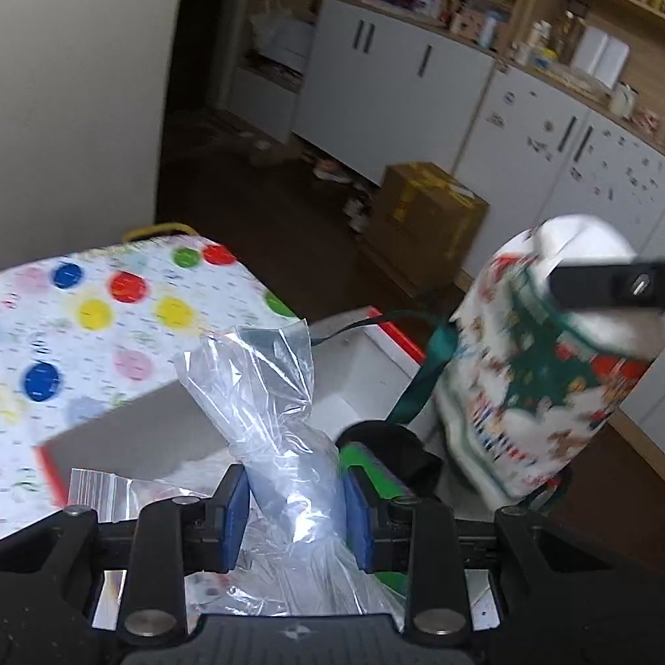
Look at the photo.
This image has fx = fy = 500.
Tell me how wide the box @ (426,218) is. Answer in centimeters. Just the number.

41.9

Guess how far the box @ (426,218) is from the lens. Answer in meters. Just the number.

1.739

